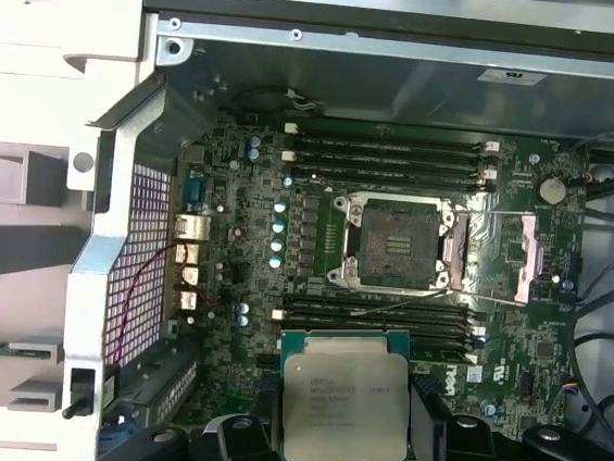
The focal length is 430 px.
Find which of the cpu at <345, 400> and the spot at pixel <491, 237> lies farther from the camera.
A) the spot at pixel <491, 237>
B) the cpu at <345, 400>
A
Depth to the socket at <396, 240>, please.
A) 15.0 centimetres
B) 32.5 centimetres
B
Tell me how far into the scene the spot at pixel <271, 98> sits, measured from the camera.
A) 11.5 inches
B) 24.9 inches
A
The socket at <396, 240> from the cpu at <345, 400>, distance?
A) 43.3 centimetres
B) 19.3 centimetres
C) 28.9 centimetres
B
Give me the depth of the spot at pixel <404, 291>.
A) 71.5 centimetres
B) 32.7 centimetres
B
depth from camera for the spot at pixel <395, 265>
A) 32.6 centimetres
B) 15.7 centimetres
A
